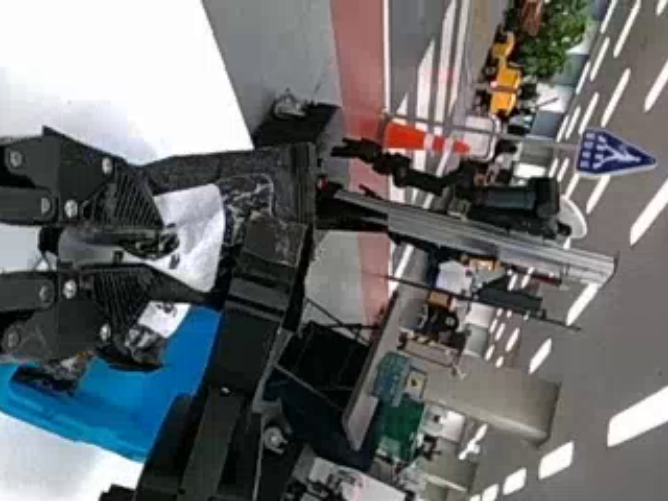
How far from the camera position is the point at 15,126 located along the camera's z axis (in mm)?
326

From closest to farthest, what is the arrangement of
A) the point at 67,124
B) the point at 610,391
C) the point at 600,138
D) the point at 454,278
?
the point at 67,124 → the point at 600,138 → the point at 610,391 → the point at 454,278

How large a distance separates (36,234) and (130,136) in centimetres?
13.1

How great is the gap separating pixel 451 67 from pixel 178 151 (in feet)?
20.536

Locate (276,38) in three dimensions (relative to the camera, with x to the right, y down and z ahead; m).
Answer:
(-0.263, -0.966, 2.031)

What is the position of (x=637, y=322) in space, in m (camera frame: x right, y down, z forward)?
(3.022, 0.720, 4.693)

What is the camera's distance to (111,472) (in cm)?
53.7

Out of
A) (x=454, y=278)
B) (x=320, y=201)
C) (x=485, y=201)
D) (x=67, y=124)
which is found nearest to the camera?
(x=67, y=124)

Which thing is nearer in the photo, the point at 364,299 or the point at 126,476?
the point at 126,476

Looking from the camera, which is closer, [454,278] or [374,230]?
[374,230]

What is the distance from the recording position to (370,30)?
3.087m

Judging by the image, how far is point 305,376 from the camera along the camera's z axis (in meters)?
2.769

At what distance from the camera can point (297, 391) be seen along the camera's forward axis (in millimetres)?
2790

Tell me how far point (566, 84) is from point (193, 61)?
13258 millimetres

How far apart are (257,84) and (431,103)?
3.962 metres

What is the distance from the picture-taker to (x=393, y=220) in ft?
6.465

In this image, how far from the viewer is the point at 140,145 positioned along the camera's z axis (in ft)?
1.465

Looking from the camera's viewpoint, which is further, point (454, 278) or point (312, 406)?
point (454, 278)

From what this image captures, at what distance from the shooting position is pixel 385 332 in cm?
242.5

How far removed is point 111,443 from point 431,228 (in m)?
1.638

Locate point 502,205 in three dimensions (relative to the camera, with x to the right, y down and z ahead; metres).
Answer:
(0.625, -0.169, 1.733)

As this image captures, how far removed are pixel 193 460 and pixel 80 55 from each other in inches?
13.35

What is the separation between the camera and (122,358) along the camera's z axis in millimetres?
431
